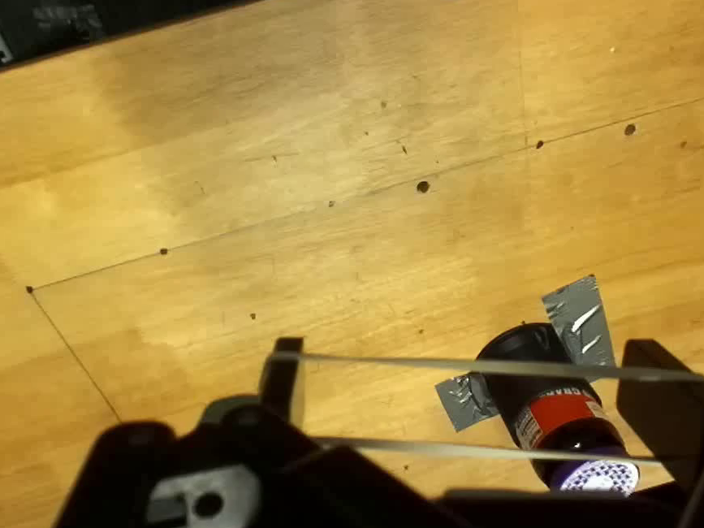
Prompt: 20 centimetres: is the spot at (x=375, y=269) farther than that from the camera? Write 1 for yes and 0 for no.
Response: 1

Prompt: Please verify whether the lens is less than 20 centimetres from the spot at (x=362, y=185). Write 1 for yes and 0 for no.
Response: 0

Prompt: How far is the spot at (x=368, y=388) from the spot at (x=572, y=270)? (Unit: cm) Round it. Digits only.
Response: 21

